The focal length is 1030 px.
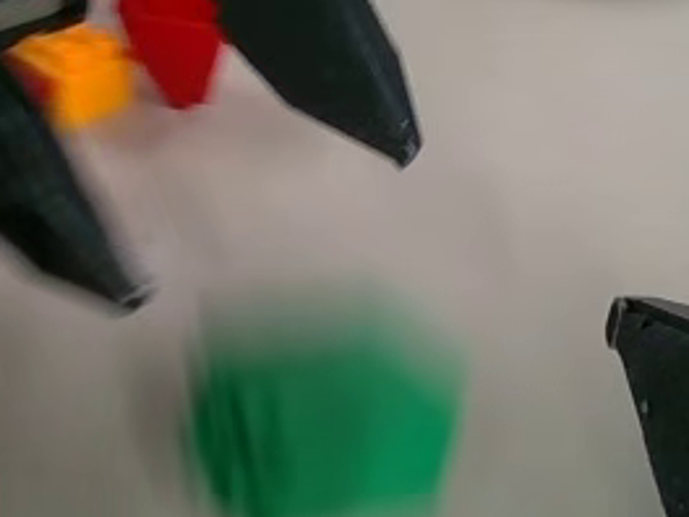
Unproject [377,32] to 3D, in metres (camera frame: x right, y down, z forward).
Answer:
(0.005, -0.040, 0.188)

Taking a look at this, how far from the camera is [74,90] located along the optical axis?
0.30m

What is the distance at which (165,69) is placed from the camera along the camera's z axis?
0.32 metres

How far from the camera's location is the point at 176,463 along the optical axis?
0.689ft

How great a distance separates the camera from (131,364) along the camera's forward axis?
0.23 m

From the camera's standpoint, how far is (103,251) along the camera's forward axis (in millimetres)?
147

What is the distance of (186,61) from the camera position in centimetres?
31.9

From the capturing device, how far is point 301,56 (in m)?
0.20

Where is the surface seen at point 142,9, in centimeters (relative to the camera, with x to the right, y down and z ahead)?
(-6.4, -7.9, 32.2)

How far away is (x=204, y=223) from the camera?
283 mm

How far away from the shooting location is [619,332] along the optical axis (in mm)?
109

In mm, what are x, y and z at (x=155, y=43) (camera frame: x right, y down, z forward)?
(-58, -66, 313)
